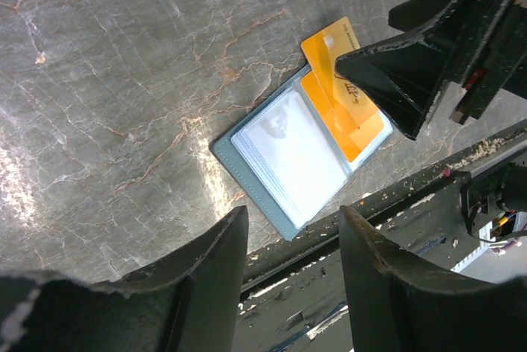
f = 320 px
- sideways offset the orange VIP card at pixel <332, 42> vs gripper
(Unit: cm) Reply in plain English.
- To be in line with the orange VIP card at pixel <332, 42>, the fingertips should slide 3.2 cm to the right.
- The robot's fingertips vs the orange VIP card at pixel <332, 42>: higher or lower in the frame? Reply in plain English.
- In the frame, the robot's fingertips appear lower than the orange VIP card at pixel <332, 42>.
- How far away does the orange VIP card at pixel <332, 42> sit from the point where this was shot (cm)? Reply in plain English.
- From the lens, the orange VIP card at pixel <332, 42> is about 26.4 cm away.
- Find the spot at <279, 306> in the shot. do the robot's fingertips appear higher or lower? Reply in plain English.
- The robot's fingertips are higher in the shot.
